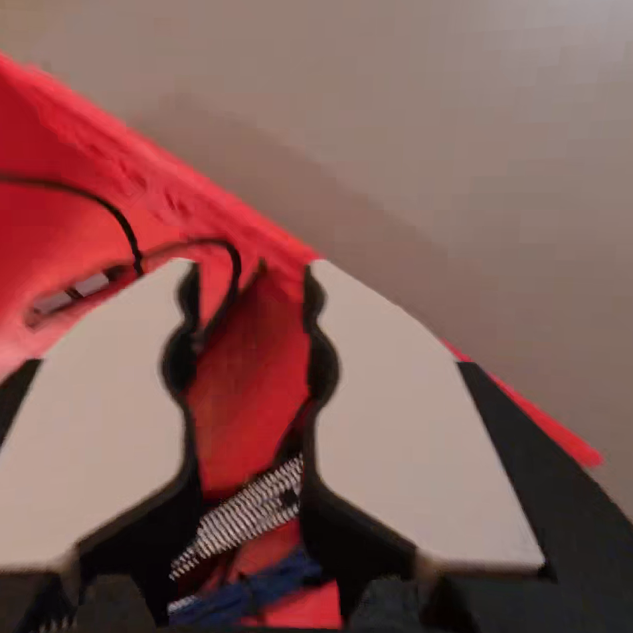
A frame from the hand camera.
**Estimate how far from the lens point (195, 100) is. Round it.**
around 11 inches

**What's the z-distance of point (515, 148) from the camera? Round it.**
around 12 inches

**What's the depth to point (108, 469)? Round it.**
around 3 inches

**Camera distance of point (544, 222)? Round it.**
around 12 inches

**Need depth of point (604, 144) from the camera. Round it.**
around 12 inches

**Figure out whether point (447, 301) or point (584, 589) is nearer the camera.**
point (584, 589)

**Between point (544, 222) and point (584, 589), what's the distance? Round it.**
around 10 inches

